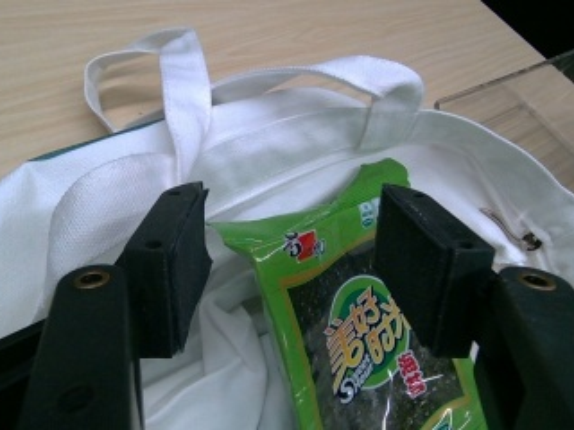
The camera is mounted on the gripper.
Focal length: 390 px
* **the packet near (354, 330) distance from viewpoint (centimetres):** 18
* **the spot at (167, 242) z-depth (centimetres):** 8
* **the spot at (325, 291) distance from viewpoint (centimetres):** 17
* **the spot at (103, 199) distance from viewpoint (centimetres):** 11
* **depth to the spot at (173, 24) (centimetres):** 32
